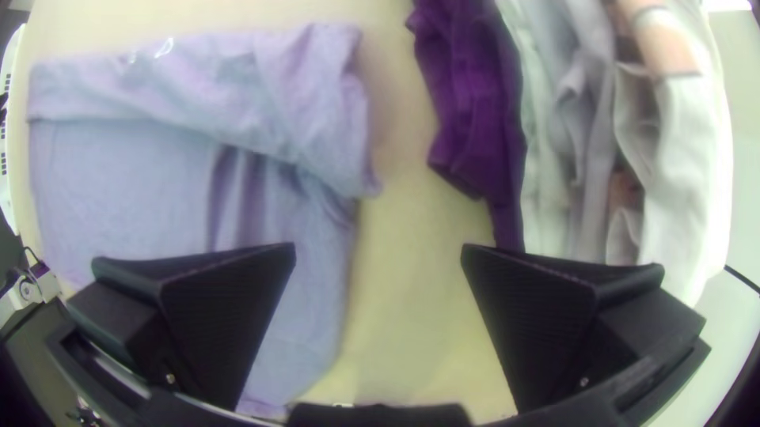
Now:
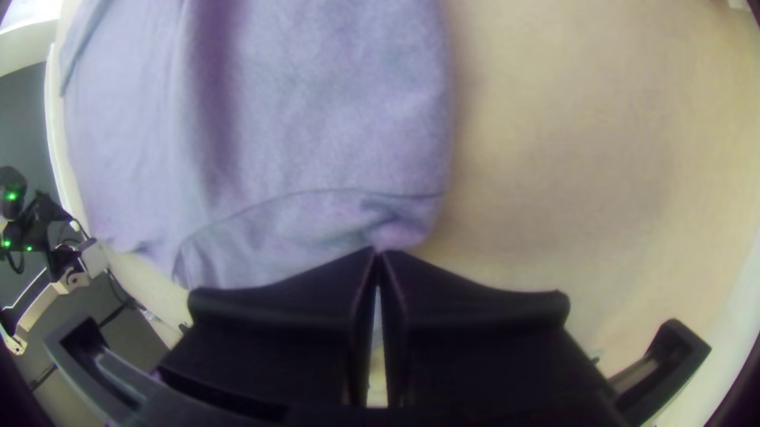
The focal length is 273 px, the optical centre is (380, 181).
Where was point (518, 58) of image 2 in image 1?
[374, 313]
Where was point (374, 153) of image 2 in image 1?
[312, 333]
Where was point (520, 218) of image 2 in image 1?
[366, 354]
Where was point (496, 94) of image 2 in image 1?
[362, 322]
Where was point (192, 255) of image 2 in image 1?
hidden
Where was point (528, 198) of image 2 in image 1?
[370, 350]
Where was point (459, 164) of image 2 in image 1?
[344, 338]
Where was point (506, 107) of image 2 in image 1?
[365, 326]
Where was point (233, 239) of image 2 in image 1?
hidden
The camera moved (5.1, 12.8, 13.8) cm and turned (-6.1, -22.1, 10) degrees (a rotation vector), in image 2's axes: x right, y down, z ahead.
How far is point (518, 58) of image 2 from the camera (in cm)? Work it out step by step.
Same point in image 1: (374, 313)
Lens distortion: too large to triangulate
Depth by eye ≈ 7.8 cm
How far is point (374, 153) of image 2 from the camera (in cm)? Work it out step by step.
Same point in image 1: (312, 333)
Lens distortion: too large to triangulate
Depth by eye ≈ 9.7 cm
